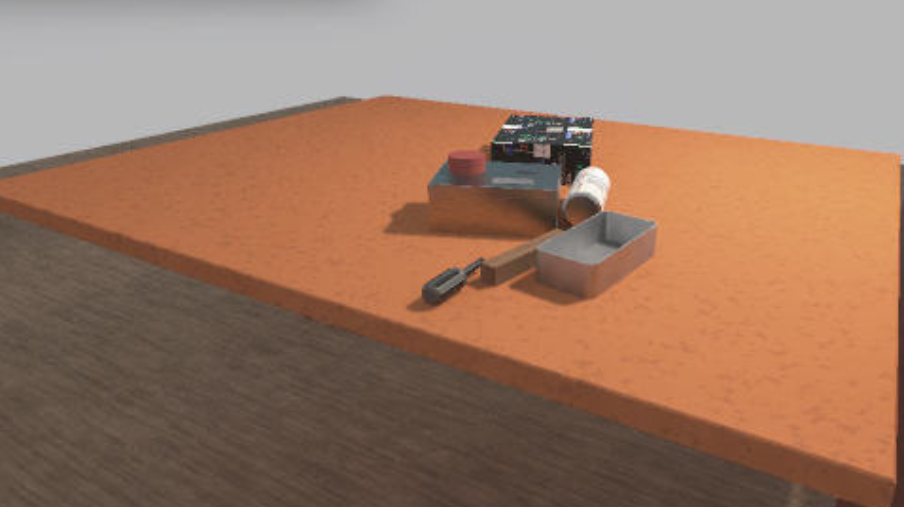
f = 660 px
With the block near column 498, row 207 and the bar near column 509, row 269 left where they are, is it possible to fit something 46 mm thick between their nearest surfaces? Nope.
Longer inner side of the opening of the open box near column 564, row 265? Around 159 mm.
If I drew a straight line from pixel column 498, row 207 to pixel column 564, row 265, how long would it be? Around 180 mm.
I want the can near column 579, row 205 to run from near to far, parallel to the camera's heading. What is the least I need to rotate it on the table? Around 18 deg.
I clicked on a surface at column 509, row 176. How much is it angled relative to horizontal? Around 1 deg.
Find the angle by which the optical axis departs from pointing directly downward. Around 67 deg.
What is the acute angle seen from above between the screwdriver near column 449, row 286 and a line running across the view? Around 56 deg.
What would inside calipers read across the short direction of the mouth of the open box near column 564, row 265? Around 72 mm.
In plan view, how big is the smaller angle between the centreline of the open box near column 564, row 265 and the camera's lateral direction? Around 49 deg.
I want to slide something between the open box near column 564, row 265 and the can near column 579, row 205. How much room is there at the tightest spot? Around 31 mm.
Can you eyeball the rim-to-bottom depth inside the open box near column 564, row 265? Around 38 mm.
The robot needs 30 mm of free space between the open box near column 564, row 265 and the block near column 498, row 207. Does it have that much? Yep.
